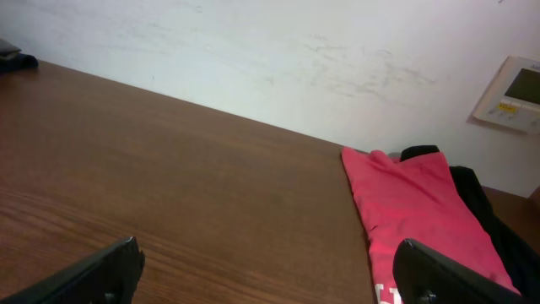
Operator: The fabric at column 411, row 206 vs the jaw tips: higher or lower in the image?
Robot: The fabric at column 411, row 206 is higher in the image.
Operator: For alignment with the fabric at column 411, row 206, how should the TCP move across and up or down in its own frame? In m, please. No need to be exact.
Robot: You'd move 0.23 metres right and 0.19 metres down.
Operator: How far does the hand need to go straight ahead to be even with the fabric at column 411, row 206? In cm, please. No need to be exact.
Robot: Approx. 29 centimetres.
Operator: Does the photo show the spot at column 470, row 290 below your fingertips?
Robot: Yes.
